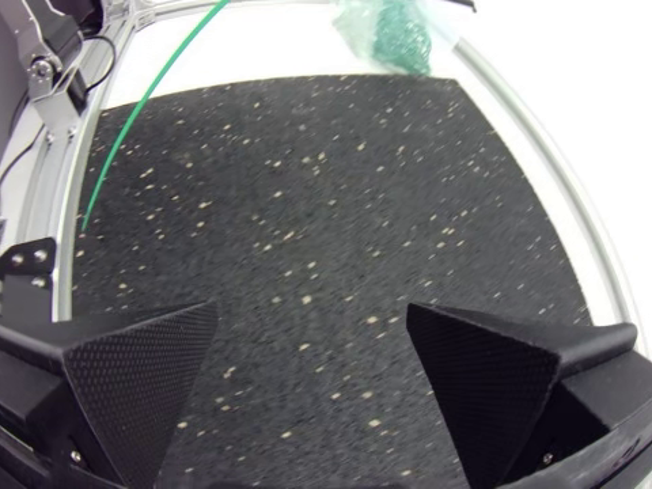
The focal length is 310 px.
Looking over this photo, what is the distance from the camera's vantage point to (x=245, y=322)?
0.247 meters

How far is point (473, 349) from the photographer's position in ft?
0.213

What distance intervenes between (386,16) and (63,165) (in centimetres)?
46.9

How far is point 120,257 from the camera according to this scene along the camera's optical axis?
253 millimetres

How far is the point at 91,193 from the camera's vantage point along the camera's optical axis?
0.275 metres

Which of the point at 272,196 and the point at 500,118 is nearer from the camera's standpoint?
the point at 272,196

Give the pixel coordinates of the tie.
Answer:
[140, 106]

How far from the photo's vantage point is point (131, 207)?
0.907 ft

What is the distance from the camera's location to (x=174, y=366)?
74 millimetres

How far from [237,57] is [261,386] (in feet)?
1.549

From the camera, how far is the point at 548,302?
0.293 m

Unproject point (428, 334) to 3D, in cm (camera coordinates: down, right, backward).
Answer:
(2.8, 3.1, -8.7)

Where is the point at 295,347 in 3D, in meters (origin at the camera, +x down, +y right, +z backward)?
(0.085, -0.025, -0.245)

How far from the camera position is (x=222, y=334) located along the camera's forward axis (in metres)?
0.240

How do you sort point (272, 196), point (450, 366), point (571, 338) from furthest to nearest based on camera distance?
point (272, 196) > point (450, 366) > point (571, 338)

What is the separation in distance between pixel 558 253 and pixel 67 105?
0.666 metres

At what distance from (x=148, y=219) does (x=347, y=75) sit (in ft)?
1.120

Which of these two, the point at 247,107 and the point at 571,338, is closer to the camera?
the point at 571,338
